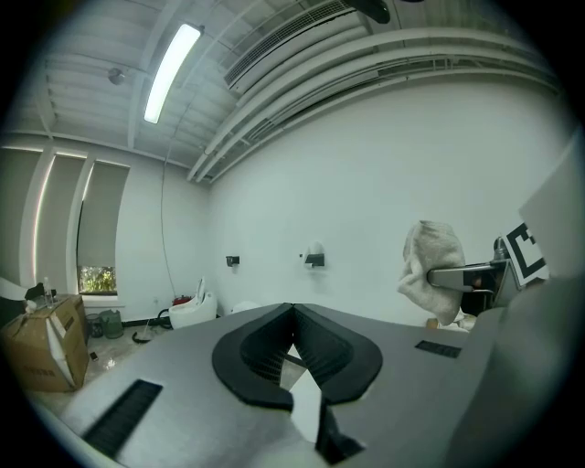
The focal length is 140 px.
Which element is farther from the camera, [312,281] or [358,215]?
[312,281]

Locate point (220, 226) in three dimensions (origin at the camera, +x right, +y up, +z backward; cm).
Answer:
(-118.0, 11.5, -210.8)

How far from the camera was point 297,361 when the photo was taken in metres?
1.070

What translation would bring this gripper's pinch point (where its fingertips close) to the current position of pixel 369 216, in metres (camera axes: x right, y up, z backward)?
(0.538, 0.175, -0.796)

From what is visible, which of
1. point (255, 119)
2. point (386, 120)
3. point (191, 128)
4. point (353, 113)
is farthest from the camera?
point (191, 128)

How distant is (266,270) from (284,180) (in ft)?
3.173

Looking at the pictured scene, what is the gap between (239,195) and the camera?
187.5cm

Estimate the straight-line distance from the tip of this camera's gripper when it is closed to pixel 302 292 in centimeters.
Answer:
114.6

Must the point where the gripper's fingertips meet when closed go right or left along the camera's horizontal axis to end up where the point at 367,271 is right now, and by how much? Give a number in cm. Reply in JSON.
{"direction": "right", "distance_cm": 51.5}

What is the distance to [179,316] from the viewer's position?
1.274 m

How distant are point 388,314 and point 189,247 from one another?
287.1 centimetres

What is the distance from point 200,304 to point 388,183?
7.942ft

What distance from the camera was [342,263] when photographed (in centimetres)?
99.0

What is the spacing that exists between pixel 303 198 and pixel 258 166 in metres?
0.905

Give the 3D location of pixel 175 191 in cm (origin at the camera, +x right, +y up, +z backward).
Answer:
(-214.9, 76.3, -201.2)

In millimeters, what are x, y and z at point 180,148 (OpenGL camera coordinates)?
(-1958, 1480, -1782)

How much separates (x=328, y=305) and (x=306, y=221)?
724mm

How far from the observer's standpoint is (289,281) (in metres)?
1.245

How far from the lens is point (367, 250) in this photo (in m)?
0.894

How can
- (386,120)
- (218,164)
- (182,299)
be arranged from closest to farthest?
(386,120) → (182,299) → (218,164)

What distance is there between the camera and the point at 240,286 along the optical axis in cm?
167.4

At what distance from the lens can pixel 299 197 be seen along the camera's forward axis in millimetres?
1265

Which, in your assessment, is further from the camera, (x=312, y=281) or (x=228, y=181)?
(x=228, y=181)

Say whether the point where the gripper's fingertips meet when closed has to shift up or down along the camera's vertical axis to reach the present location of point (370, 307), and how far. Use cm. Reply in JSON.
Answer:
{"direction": "down", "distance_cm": 47.3}

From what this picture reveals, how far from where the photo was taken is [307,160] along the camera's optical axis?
1254 mm

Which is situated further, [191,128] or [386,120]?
[191,128]

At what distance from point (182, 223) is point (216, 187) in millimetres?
921
